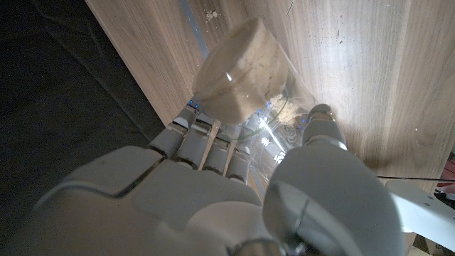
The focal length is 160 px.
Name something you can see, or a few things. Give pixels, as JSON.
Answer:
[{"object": "sugar", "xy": [238, 68]}]

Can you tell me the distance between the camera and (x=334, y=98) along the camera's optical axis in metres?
0.353

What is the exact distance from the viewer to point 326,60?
1.039 ft

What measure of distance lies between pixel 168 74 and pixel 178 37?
0.102m

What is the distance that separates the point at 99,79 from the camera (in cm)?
41.8

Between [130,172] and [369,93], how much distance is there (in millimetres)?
432

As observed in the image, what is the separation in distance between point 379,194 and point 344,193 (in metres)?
0.012

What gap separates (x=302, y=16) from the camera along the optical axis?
29.0 cm

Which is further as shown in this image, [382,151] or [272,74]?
[382,151]

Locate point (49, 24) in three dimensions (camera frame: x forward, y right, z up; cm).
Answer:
(35.1, -40.2, 22.4)

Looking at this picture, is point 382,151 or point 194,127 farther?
point 382,151

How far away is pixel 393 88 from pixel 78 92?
27.08 inches

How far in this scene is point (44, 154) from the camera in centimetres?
31.6

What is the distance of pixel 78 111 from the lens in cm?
37.2

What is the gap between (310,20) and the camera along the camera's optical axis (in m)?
0.289

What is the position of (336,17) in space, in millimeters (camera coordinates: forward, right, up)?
(276, 186, 188)

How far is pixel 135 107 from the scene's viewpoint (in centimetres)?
49.3

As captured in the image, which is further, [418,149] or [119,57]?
[119,57]
